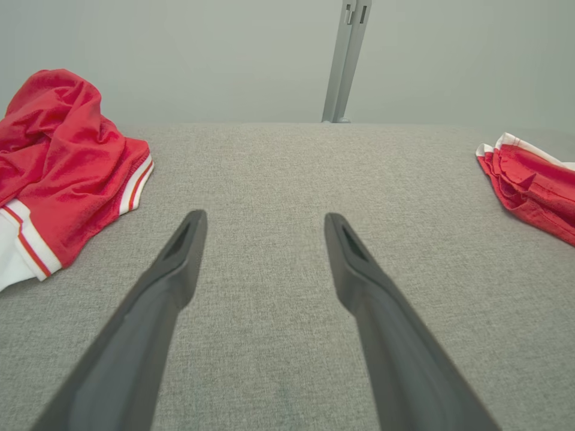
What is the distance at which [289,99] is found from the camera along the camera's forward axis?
70.0 cm

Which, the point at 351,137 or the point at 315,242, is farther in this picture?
the point at 351,137

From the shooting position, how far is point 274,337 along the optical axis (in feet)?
0.591

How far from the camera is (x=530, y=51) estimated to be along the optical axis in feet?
2.496

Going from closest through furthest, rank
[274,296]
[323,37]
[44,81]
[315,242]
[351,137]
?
[274,296] < [315,242] < [44,81] < [351,137] < [323,37]

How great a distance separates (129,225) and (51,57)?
1.894 ft

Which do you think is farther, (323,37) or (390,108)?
(390,108)

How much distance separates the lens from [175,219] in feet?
0.773

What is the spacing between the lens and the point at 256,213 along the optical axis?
25.4cm

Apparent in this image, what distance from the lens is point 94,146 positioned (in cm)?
23.5

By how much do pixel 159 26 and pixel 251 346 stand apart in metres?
0.635

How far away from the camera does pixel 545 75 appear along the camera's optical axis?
81.5 centimetres

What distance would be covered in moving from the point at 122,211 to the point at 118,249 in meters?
0.037

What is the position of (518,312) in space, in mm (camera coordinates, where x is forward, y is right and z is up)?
(218, 159, -67)

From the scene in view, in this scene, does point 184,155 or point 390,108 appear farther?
point 390,108

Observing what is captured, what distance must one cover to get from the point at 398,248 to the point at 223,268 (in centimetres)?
13.8

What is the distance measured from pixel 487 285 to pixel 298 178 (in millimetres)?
177

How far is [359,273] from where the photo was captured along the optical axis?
0.262 feet

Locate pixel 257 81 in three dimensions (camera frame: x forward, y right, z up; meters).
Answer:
(0.657, -0.069, 0.307)

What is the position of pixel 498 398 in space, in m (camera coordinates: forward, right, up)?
(0.179, 0.120, -0.105)

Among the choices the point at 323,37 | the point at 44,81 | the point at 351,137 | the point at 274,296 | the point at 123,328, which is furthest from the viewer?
the point at 323,37

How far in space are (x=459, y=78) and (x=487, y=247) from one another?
68.8cm

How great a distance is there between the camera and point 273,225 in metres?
0.244
